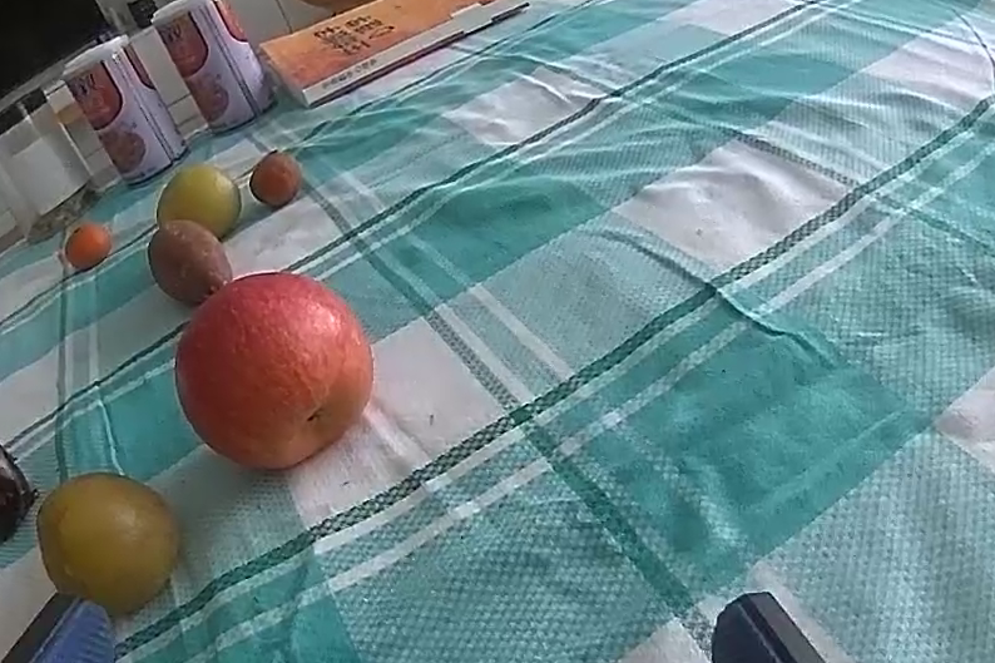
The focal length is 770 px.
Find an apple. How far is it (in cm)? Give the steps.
Location: (273, 367)
Edges: (191, 423), (352, 315)
Span in pixels = √((352 - 191)² + (423 - 315)²) = 194 px
Physical span ≈ 6.5 cm
Depth = focal length · physical span / span in pixels = 770 · 6.5 / 194 = 25.8 cm
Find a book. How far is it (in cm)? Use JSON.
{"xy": [455, 0], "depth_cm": 59.5}
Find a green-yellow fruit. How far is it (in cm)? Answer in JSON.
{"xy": [197, 192], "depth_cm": 43.1}
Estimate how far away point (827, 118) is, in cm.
31.4
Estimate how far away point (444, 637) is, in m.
0.201
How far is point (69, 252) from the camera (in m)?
0.508
